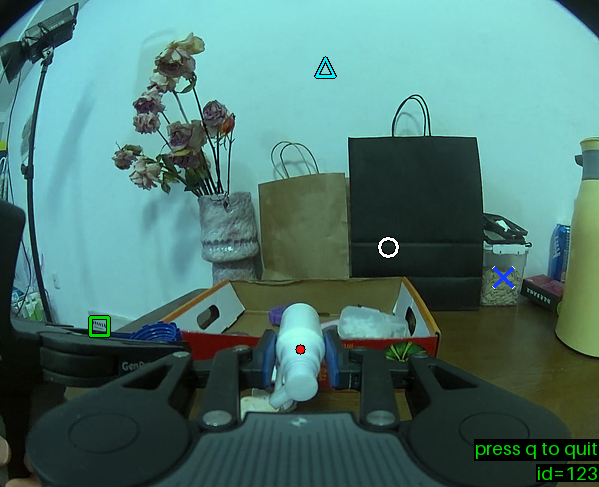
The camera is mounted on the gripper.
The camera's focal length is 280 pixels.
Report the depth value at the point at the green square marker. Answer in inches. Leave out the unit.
40.0

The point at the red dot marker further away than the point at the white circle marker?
no

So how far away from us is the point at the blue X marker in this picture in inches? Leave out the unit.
17.3

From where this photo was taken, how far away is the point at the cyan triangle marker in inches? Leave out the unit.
21.1

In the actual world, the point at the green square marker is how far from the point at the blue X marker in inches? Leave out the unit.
57.7

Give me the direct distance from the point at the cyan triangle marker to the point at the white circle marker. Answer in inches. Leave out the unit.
18.0

